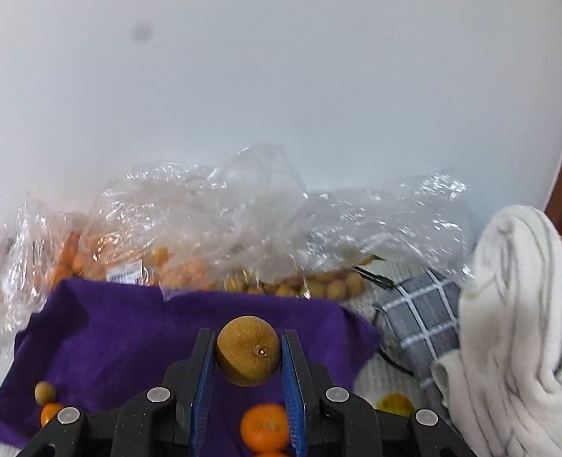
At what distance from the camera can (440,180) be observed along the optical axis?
0.27 m

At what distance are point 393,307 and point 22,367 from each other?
1.293 ft

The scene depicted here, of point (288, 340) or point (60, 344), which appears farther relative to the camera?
point (60, 344)

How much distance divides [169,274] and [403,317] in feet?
0.81

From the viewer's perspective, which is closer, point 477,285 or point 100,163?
point 477,285

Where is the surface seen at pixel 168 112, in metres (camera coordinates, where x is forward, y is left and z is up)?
(0.309, 0.125, 0.138)

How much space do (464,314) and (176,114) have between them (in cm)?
37.2

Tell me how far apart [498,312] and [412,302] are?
9.6 cm

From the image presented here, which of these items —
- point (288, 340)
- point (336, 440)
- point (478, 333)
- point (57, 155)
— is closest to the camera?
point (336, 440)

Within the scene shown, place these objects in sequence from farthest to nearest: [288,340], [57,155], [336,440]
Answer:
[57,155]
[288,340]
[336,440]

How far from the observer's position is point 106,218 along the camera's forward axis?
1.022 ft

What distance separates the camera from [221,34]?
0.26 meters

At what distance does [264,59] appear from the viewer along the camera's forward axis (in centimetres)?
27.8

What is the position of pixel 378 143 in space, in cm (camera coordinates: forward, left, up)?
(32.6, -11.5, 10.0)

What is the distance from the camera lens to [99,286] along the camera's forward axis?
29.2cm

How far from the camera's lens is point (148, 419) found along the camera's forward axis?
2.24 inches

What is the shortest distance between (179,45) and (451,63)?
0.30 meters

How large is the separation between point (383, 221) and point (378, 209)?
2.0 centimetres

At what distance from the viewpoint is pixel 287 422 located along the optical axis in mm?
187

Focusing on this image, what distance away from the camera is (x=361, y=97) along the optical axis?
0.30 metres

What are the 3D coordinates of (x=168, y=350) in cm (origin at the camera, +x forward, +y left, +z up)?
(26.3, 11.1, -12.1)

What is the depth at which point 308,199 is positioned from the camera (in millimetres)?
285
